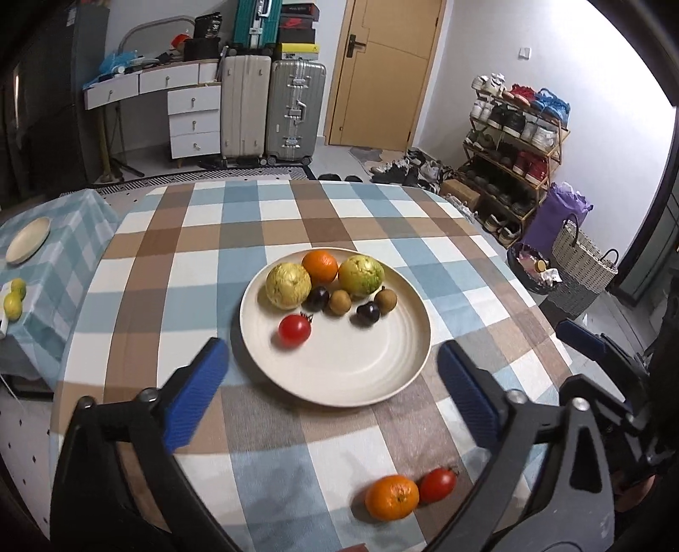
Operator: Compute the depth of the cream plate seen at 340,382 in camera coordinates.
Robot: I'd estimate 25.6 centimetres.
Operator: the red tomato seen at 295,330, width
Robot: That'd be about 3.6 centimetres.
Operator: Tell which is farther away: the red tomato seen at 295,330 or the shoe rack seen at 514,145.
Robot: I think the shoe rack.
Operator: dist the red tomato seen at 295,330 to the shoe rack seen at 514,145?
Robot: Looks like 206.0 centimetres.
